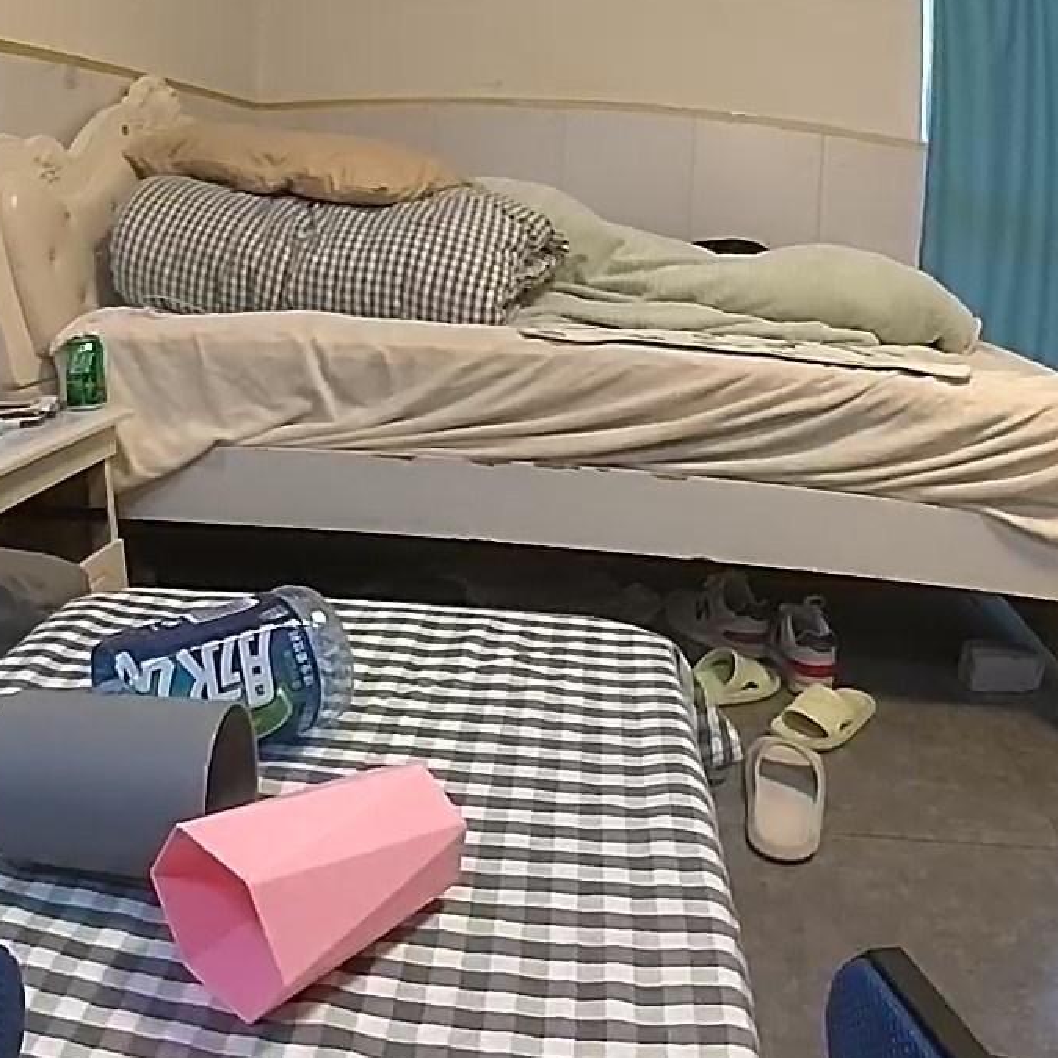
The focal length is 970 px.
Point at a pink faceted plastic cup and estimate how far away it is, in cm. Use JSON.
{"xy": [278, 889], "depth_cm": 28.0}
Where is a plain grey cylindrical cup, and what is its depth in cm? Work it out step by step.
Position in the image: (79, 784)
Endpoints: (106, 875), (119, 695)
Size in the image = sqrt((119 - 106)**2 + (875 - 695)**2) = 180 px
True size ~ 6.8 cm
Distance = focal length * true size / size in the image = 970 * 6.8 / 180 = 36.6 cm
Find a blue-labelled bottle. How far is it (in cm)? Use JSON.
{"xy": [278, 655], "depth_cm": 43.3}
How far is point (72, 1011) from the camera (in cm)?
29.6
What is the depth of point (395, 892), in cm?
31.7
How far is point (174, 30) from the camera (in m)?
2.09
